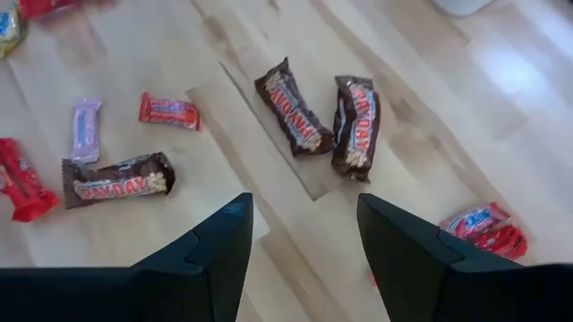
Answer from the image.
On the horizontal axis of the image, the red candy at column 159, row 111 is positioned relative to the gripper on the left.
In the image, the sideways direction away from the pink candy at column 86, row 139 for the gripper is right.
